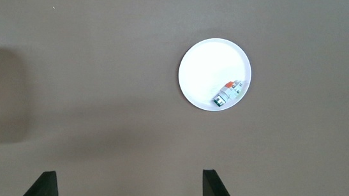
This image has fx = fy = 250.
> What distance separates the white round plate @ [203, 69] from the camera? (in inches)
24.9 in from the camera.
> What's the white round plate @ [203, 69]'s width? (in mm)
About 186 mm across.
